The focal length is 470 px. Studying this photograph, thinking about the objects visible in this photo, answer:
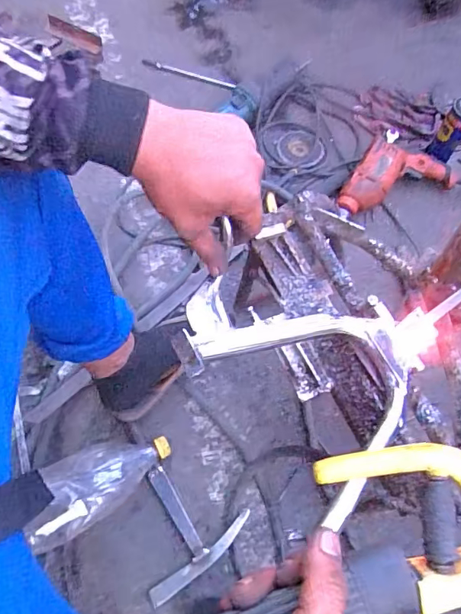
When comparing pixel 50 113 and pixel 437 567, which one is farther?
pixel 50 113

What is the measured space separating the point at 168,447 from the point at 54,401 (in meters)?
0.192

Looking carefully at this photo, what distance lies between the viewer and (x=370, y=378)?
19.95 inches

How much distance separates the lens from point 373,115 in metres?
0.967

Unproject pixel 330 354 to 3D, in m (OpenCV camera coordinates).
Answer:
(0.113, 0.053, 0.527)

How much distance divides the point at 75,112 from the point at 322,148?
75.9 cm

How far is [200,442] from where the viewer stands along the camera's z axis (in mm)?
729

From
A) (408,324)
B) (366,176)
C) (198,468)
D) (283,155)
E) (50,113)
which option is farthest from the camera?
(283,155)

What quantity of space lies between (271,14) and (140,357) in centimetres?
84.9

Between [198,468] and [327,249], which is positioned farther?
[198,468]

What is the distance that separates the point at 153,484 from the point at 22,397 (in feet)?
0.874

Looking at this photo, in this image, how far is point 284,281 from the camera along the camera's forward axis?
574 mm

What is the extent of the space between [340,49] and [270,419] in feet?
2.888

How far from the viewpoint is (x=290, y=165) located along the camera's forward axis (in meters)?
0.939

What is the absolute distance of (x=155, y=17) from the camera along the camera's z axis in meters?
1.099

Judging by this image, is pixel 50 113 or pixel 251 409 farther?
pixel 251 409

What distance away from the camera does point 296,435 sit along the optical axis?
72.0cm

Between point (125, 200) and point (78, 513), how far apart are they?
51.9cm

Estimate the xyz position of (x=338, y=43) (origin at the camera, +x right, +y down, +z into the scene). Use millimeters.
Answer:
(255, -621, 1088)

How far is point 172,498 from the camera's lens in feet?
2.273

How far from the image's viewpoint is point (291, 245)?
58.2 cm

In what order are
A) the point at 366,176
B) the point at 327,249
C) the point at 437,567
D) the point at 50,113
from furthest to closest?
1. the point at 366,176
2. the point at 327,249
3. the point at 50,113
4. the point at 437,567

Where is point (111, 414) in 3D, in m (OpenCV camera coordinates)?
(-0.179, 0.164, 0.738)
